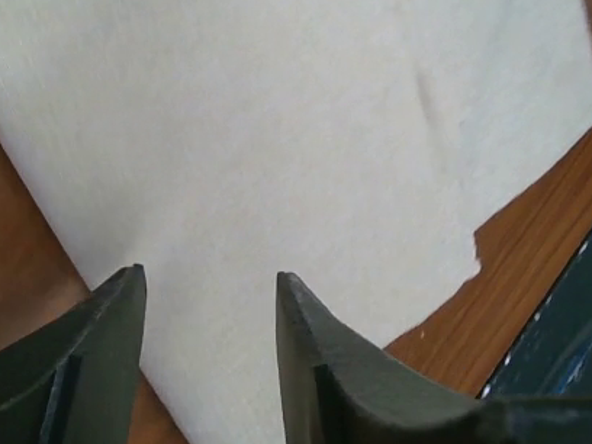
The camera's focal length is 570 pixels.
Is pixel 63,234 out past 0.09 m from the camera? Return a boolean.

True

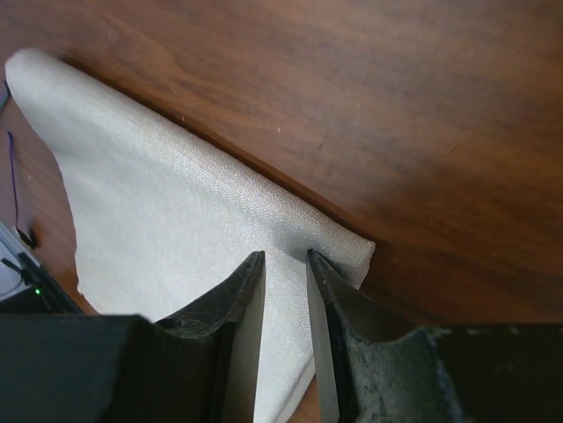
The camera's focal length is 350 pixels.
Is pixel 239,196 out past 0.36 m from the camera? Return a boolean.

False

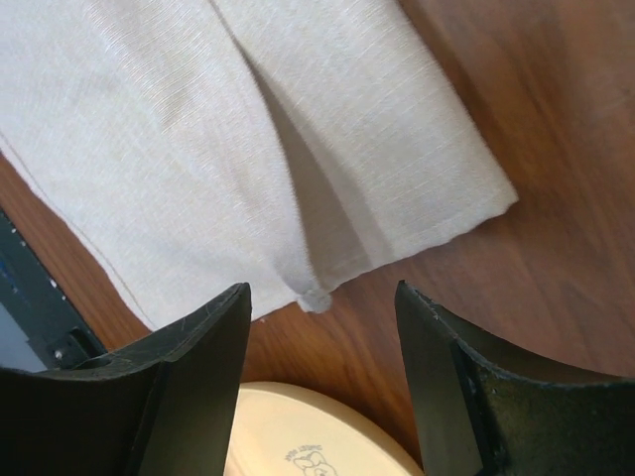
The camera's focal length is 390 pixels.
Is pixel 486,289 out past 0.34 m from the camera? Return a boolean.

False

